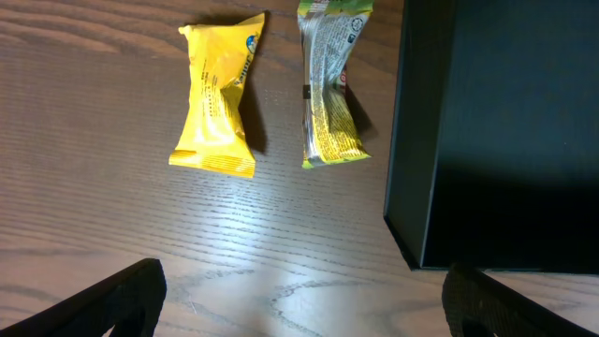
Distance of the yellow packet at (x=217, y=97) from the lens (cm)?
Answer: 20.5 centimeters
What is the depth value of the spot at pixel (x=406, y=79) (cm)?
Answer: 22.2 centimeters
Which is closest to the camera between the spot at pixel (x=383, y=101) and the spot at pixel (x=191, y=270)?
Answer: the spot at pixel (x=383, y=101)
What's the distance from my viewpoint to the spot at pixel (x=518, y=29) (cm)?
Answer: 22.0 centimeters
Tell me the distance from the viewpoint to the spot at pixel (x=32, y=91). In cm, please.
Answer: 24.9 centimeters
what depth is the spot at pixel (x=218, y=241) at
In cm, please.
Answer: 27.8 centimeters
What's the depth of the spot at pixel (x=51, y=49) in this frame (cm)?
Answer: 24.0 centimeters
